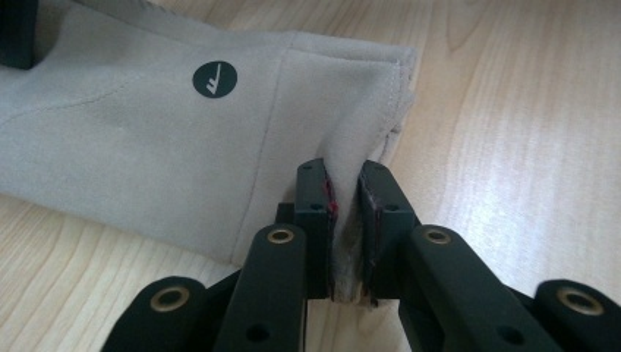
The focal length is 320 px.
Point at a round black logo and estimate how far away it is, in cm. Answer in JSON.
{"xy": [214, 79], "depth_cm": 14.0}
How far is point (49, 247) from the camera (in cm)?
13.2
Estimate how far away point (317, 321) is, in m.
0.110
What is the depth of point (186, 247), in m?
0.110
